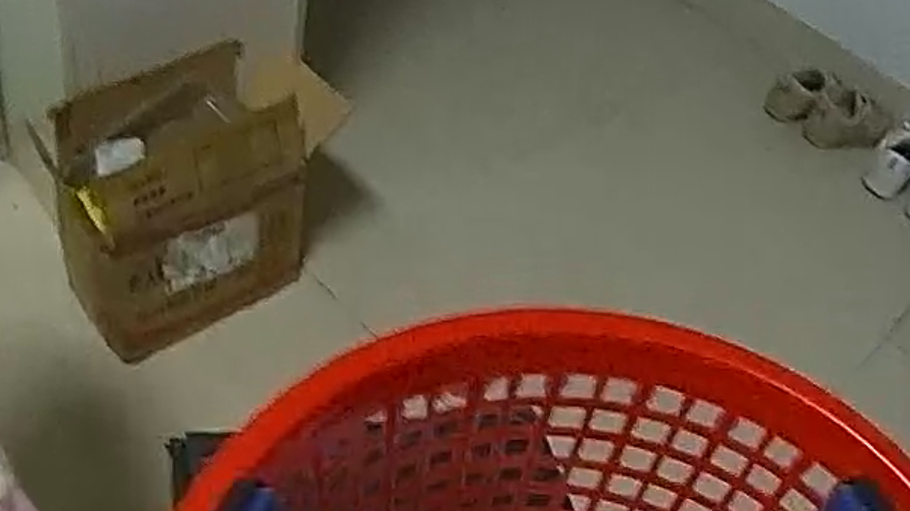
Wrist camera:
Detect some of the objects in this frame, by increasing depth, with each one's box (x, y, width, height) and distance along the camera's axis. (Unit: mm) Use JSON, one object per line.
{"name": "brown cardboard box", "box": [38, 41, 310, 320], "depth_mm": 907}
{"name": "shoe", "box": [803, 79, 80, 69], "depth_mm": 1634}
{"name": "shoe", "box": [763, 68, 65, 54], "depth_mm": 1662}

